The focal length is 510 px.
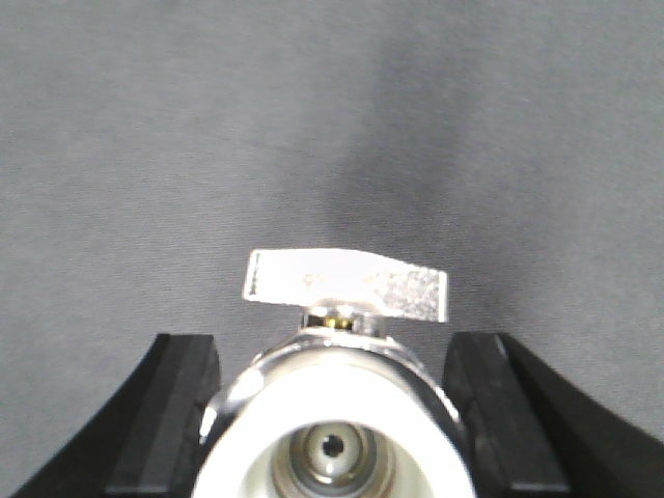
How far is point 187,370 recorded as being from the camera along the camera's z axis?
0.100 m

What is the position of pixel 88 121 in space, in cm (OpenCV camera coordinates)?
(-13.9, -6.3, 29.8)

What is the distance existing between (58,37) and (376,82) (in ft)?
0.619

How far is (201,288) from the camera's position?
0.929 feet

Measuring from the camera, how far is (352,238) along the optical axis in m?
0.285

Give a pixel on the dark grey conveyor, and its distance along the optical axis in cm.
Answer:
(155, 155), 29.4 cm

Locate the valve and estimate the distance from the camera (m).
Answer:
[342,415], 0.090 m

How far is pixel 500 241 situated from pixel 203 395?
220mm

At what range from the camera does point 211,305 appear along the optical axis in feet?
0.925

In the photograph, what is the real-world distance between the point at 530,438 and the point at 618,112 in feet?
0.864

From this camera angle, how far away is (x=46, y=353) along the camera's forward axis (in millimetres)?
280

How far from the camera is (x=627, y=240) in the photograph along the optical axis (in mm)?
280

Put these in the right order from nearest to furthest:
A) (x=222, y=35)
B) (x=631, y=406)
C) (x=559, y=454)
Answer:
(x=559, y=454)
(x=631, y=406)
(x=222, y=35)

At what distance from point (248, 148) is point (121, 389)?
214mm

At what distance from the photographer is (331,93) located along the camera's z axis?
0.975ft

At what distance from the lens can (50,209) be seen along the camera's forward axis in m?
0.291

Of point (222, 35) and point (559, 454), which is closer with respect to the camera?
point (559, 454)

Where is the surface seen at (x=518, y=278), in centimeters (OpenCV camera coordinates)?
(10.1, 2.5, 27.9)

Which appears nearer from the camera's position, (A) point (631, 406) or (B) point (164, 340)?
(B) point (164, 340)
